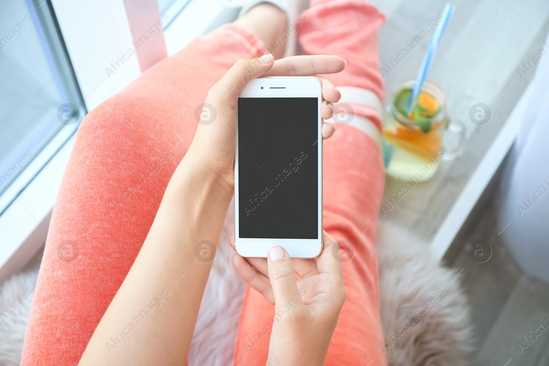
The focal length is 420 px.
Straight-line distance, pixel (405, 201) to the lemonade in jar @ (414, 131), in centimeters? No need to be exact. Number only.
10
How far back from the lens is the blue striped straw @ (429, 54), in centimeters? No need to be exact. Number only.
39
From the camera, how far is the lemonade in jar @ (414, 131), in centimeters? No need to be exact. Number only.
48
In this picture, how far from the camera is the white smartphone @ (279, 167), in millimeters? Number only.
345
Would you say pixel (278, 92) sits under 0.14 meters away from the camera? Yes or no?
No
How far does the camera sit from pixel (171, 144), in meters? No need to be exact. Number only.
0.37
